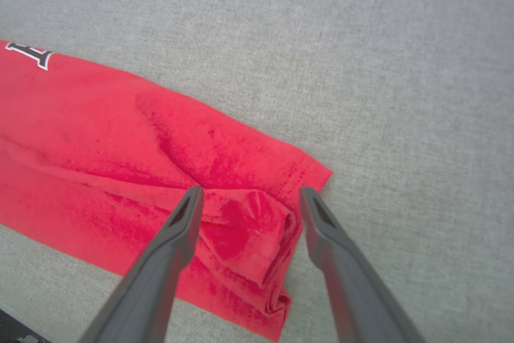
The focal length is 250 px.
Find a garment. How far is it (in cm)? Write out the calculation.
Pixel: (75, 154)
Opposite edges: (68, 254), (142, 78)
Apparent size = √((142 − 68)² + (254 − 78)²) = 191 px
True size ≈ 13.3 cm
Distance from the camera = focal length × true size ÷ apparent size = 250 × 13.3 ÷ 191 = 17.4 cm
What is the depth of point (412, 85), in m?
0.152
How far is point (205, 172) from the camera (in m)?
0.152
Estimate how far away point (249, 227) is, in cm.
13.8
